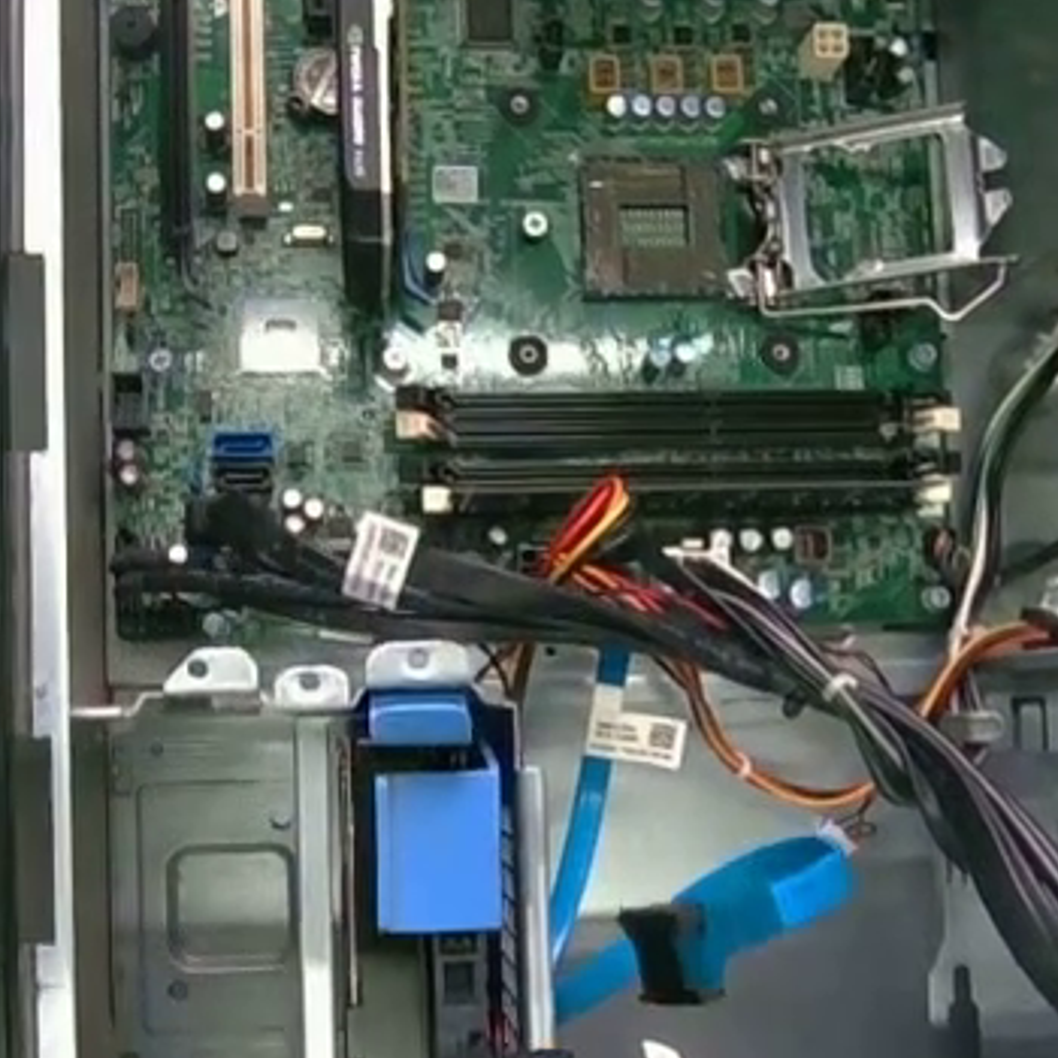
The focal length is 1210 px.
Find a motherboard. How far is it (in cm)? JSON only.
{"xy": [672, 179], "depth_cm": 35.0}
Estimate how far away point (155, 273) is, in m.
0.34
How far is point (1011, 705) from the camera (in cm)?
32.1
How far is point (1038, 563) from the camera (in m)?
0.36
